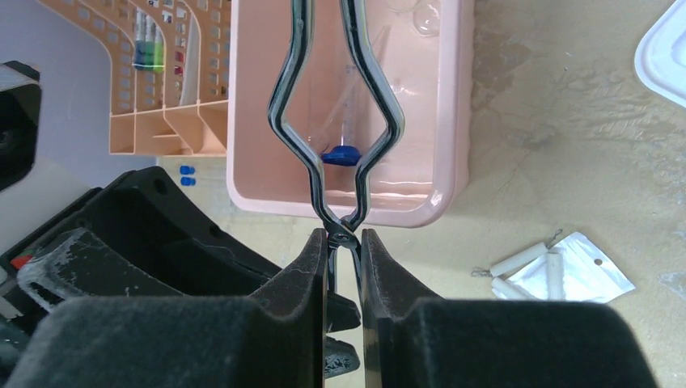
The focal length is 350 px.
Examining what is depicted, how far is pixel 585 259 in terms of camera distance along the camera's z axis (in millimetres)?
298

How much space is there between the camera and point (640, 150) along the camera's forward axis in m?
0.281

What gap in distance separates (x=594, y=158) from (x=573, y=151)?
0.016 metres

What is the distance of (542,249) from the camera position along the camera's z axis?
0.316 m

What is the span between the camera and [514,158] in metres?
0.331

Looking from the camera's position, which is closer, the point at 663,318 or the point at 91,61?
the point at 663,318

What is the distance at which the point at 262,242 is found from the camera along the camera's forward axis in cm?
51.3

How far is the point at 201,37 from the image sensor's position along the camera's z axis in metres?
0.446

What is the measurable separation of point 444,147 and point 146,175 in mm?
165

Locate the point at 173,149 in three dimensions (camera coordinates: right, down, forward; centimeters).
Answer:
(-29.4, -8.3, 58.4)

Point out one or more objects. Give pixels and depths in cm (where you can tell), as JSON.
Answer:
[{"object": "pink bin", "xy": [453, 121], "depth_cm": 21.9}, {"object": "clear blue-capped tube", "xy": [340, 153]}]

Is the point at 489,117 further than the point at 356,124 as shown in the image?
No

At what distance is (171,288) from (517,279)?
30.1cm

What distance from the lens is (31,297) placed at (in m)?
0.105

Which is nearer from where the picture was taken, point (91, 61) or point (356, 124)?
point (356, 124)

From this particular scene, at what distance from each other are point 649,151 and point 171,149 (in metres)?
0.618

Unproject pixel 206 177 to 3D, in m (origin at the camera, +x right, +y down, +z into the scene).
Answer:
(-0.237, -0.037, 0.581)

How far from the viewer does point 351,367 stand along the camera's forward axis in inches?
6.09
